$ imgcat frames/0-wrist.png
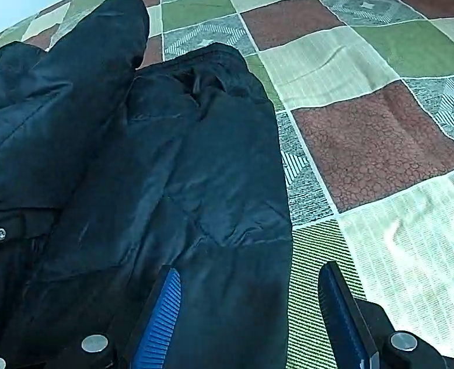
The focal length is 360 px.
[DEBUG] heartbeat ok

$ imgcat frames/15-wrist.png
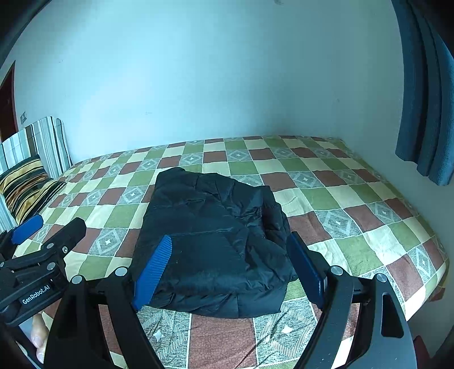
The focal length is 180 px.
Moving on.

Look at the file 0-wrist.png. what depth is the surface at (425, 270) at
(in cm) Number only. 15.9
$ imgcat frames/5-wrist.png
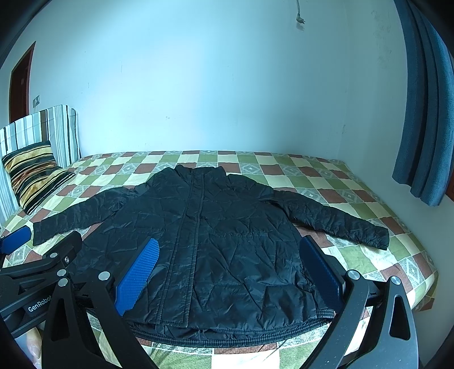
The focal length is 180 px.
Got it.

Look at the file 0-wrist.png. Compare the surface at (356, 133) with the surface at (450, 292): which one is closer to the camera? surface at (450, 292)
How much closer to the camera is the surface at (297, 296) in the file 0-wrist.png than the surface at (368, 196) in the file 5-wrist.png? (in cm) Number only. 42.4
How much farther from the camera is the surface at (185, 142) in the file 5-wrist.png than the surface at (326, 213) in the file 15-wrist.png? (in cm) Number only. 53.4
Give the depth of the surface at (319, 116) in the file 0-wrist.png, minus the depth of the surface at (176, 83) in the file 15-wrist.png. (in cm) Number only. -47.0
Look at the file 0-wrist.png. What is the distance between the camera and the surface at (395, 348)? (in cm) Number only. 6.7
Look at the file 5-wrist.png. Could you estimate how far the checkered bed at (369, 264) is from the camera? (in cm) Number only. 30.2
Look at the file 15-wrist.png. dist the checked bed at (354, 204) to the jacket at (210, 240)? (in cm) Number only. 43.0
